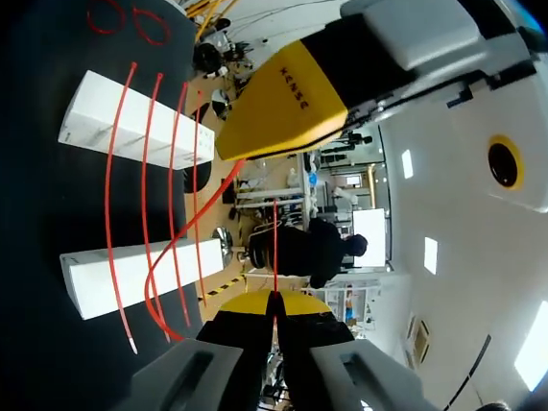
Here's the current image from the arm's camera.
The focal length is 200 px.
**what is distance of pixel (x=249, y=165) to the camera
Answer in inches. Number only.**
93.1

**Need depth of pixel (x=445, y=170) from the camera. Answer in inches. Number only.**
81.0

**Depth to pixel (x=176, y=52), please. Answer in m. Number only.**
0.372

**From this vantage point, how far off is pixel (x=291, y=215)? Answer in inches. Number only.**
116.7

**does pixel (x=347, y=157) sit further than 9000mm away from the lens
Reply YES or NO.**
NO

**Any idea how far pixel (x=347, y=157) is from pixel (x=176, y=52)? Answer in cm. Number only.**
566.0

